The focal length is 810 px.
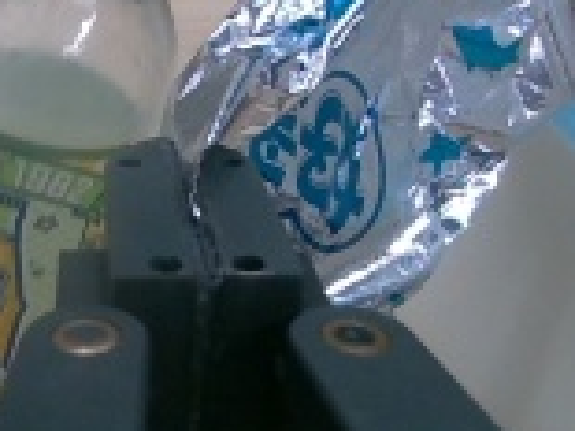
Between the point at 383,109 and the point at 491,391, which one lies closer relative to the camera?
the point at 383,109

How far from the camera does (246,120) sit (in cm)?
11.6

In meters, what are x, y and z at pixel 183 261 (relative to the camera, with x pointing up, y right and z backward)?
(-0.005, -0.011, -0.083)

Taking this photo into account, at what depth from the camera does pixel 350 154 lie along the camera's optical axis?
126 millimetres

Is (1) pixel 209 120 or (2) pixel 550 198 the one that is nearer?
(1) pixel 209 120

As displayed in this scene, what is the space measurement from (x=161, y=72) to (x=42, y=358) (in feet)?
0.420

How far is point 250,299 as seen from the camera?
83 millimetres

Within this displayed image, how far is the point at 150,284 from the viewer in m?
0.080

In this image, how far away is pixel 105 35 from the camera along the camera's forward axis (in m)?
0.170

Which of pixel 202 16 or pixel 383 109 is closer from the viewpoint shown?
pixel 383 109

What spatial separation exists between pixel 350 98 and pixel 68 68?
0.242 ft

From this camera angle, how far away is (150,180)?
0.333 ft

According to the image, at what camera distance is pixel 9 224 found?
18.4 centimetres

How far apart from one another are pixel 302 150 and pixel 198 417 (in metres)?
0.049

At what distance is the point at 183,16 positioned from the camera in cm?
54.4

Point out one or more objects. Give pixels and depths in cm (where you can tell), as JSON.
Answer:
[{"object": "glass bottle", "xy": [50, 83]}, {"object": "foil bag", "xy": [402, 61], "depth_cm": 12.6}]

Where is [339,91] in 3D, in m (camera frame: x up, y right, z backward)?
(0.018, 0.007, -0.122)

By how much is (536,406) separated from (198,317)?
243 mm
